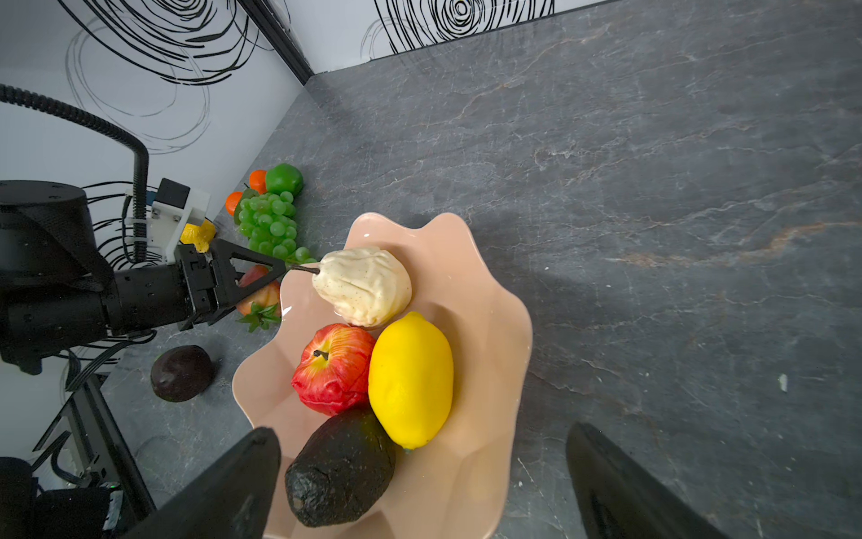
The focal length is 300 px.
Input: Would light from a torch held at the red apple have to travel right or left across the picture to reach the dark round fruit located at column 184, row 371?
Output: left
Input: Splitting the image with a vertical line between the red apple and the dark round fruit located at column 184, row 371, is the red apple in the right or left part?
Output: right
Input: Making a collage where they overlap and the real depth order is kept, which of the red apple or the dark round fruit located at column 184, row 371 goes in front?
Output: the red apple
